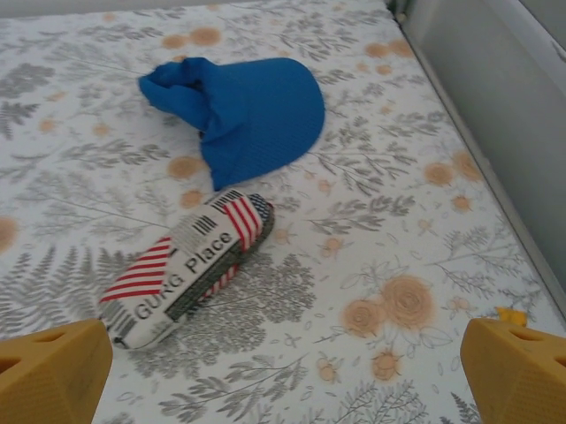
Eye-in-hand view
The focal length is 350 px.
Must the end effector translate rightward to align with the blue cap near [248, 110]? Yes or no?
no
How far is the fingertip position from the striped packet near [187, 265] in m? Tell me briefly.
Looks like 0.185 meters.
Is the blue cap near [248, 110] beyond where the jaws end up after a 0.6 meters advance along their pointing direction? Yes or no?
no
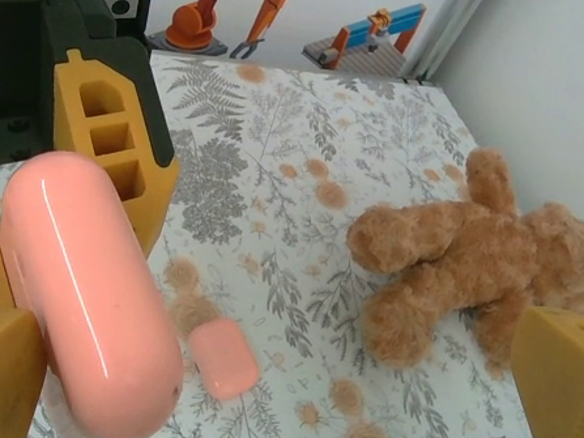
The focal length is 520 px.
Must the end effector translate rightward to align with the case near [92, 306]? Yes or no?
no
